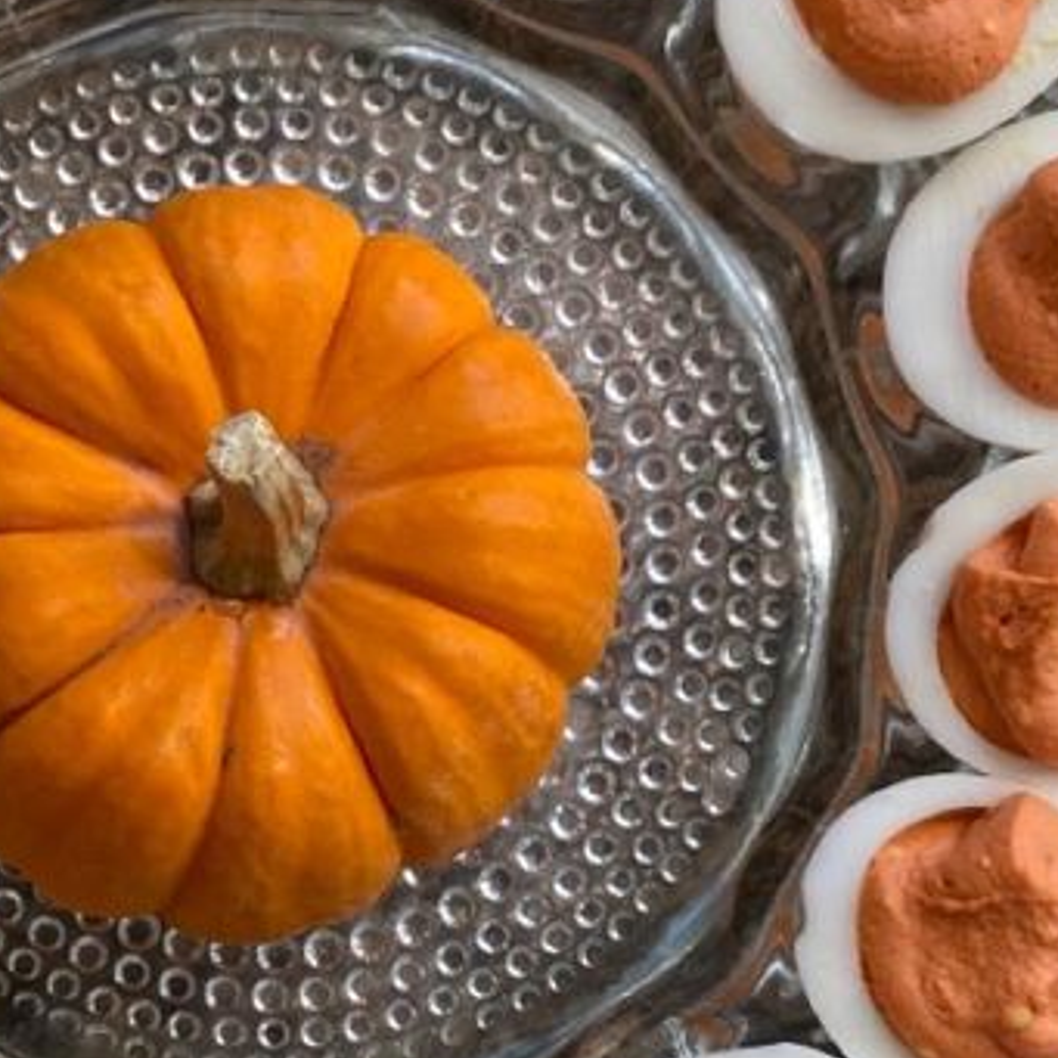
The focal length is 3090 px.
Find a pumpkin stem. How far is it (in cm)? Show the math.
Location: (255, 513)
Opposite edges: (252, 411), (255, 597)
Span in pixels = √((255 - 252)² + (597 - 411)²) = 186 px
Physical span ≈ 1.8 cm
Depth = focal length × physical span / span in pixels = 3090 × 1.8 / 186 = 29.9 cm
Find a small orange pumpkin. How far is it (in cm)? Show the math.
Location: (240, 566)
Opposite edges: (4, 857), (463, 274)
Span in pixels = √((463 - 4)² + (857 - 274)²) = 742 px
Physical span ≈ 7.4 cm
Depth = focal length × physical span / span in pixels = 3090 × 7.4 / 742 = 30.8 cm
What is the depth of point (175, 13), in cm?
34.7
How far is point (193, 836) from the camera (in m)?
0.307
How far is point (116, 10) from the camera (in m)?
0.347
